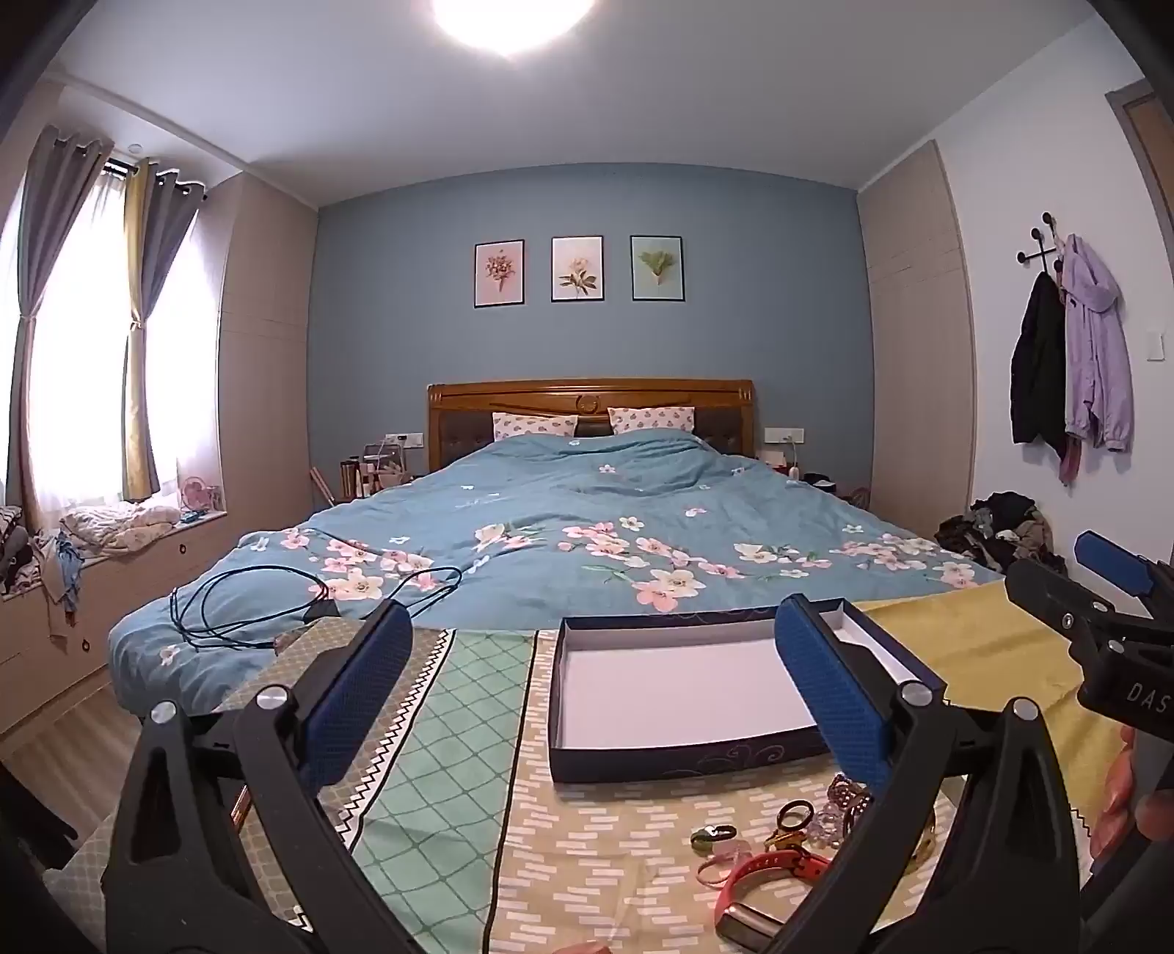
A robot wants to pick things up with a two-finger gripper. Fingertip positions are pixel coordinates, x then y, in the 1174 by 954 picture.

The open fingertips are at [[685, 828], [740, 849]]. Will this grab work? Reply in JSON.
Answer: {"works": true}

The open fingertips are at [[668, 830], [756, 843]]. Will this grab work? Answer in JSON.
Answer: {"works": true}

